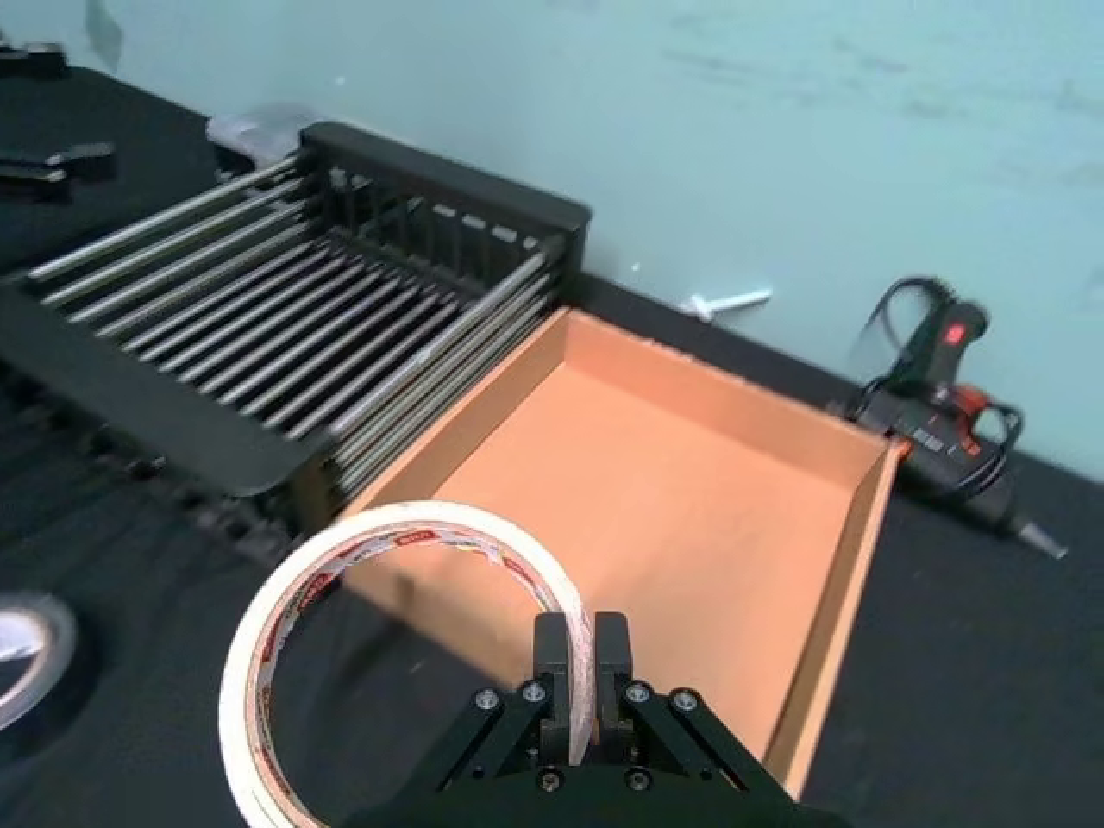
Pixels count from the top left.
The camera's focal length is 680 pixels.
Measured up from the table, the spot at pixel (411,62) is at eleven centimetres.
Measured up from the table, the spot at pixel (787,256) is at six centimetres.
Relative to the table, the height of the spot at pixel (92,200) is zero centimetres.
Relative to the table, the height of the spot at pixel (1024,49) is twenty centimetres.
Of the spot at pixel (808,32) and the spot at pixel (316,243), the spot at pixel (808,32) is higher.
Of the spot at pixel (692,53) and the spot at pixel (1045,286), the spot at pixel (1045,286) is lower.
